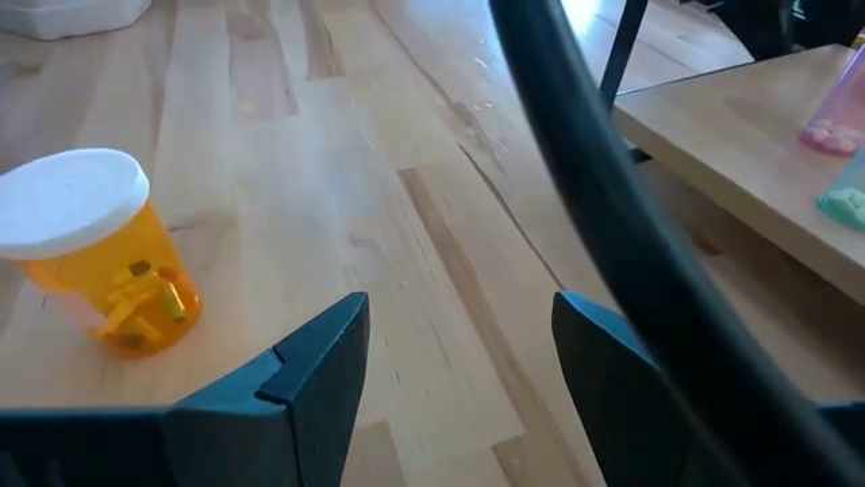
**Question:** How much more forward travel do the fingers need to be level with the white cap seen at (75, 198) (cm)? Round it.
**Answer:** Approx. 3cm

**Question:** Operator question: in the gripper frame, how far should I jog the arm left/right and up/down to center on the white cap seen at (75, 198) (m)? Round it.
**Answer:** Left by 0.12m / up by 0.02m

